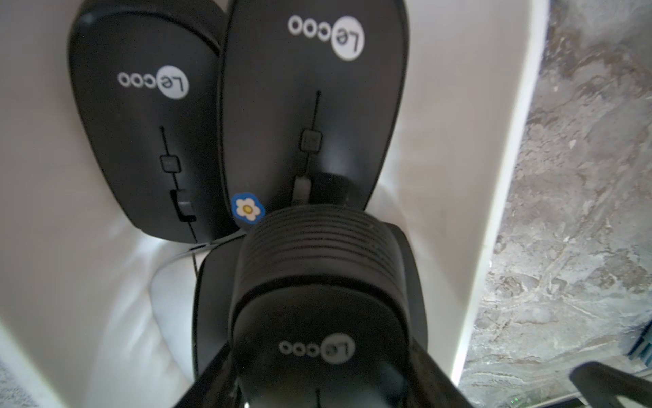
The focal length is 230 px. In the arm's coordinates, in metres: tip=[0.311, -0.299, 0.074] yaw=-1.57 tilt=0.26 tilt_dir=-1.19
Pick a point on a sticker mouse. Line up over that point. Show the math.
Sticker mouse: pixel (310, 88)
Where the gripper would land: (298, 257)
Gap right in the image: about -0.002 m
Gap up in the image: about 0.087 m
Image right, in the arm's axes = (cos(yaw), sin(yaw)) = (cos(-1.57), sin(-1.57)) = (0.001, -1.000)
Image up, in the arm's axes = (-sin(yaw), cos(yaw)) = (1.000, 0.001)
Move = gap right * image right + gap up * image up = -0.002 * (0.001, -1.000) + 0.087 * (1.000, 0.001) = (0.087, 0.002) m
Target = tip + move = (0.311, -0.299) + (0.087, 0.002) = (0.398, -0.297) m
Distance to move = sqrt(0.087^2 + 0.002^2) = 0.087 m
Lined up before the move (within 0.02 m)? 0.087 >= 0.02, so no
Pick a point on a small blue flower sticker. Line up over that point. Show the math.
Small blue flower sticker: pixel (248, 208)
Where the gripper would land: (298, 257)
Gap right in the image: about -0.023 m
Gap up in the image: about 0.052 m
Image right, in the arm's axes = (cos(yaw), sin(yaw)) = (cos(-1.57), sin(-1.57)) = (0.001, -1.000)
Image up, in the arm's axes = (-sin(yaw), cos(yaw)) = (1.000, 0.001)
Move = gap right * image right + gap up * image up = -0.023 * (0.001, -1.000) + 0.052 * (1.000, 0.001) = (0.052, 0.023) m
Target = tip + move = (0.311, -0.299) + (0.052, 0.023) = (0.363, -0.276) m
Distance to move = sqrt(0.052^2 + 0.023^2) = 0.057 m
Lined up before the move (within 0.02 m)? 0.057 >= 0.02, so no
